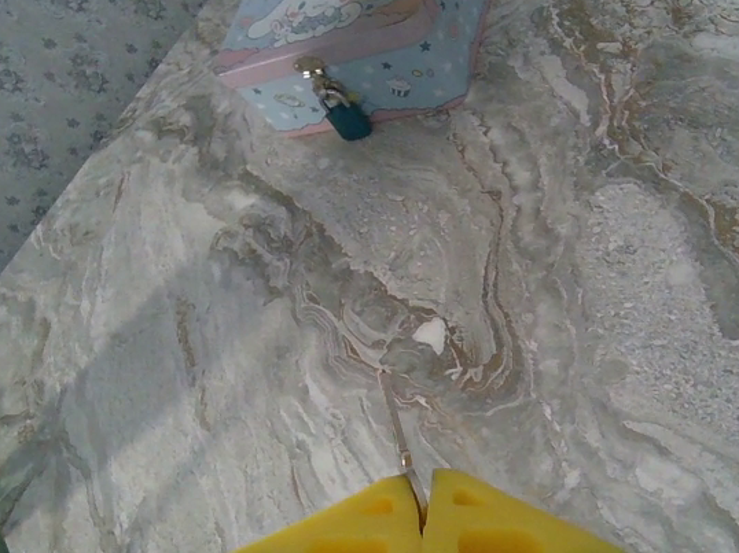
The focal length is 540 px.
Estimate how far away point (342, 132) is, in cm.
39.0
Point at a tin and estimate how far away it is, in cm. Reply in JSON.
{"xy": [388, 54], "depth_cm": 32.5}
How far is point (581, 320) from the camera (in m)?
0.26
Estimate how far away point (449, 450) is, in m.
0.26
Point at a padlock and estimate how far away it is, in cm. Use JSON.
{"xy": [342, 115], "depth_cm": 37.7}
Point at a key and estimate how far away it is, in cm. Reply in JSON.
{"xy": [401, 454], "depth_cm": 26.9}
